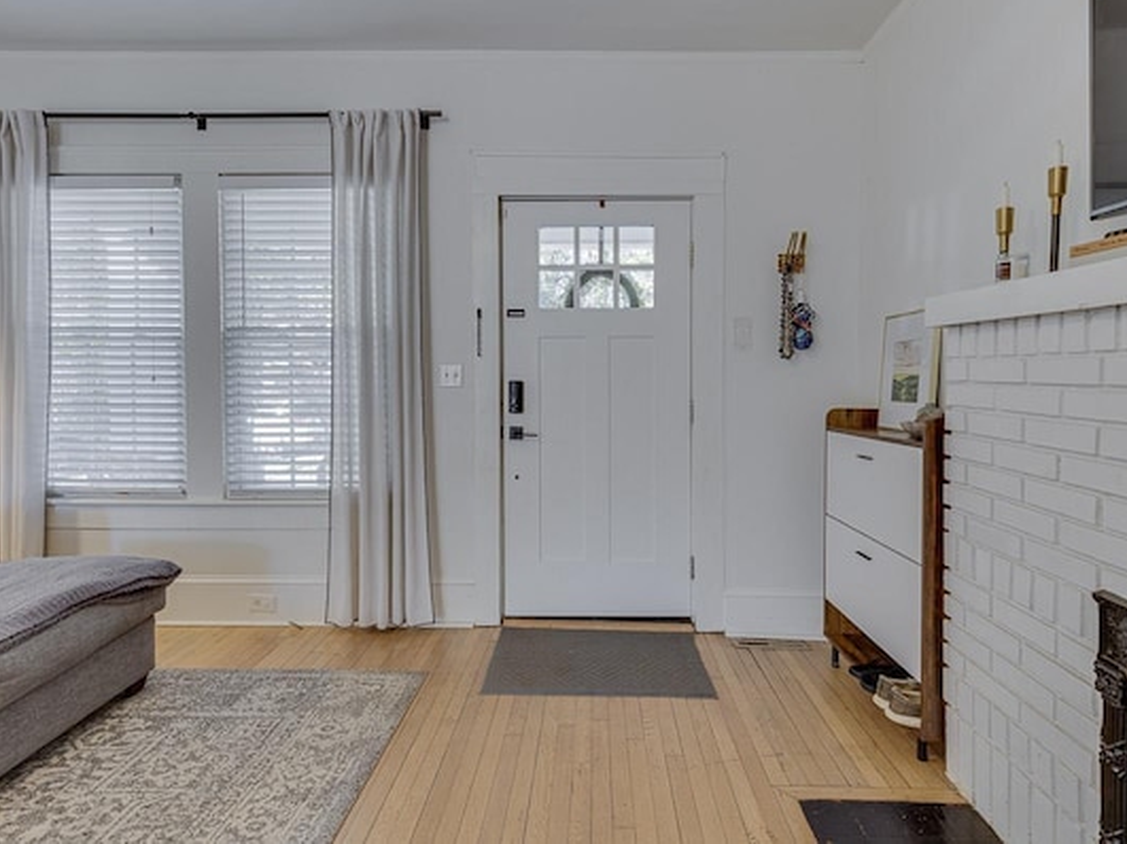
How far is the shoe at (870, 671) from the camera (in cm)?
263.7
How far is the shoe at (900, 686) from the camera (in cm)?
237.7
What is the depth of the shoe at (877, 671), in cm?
255.7
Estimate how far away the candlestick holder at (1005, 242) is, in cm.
200.8
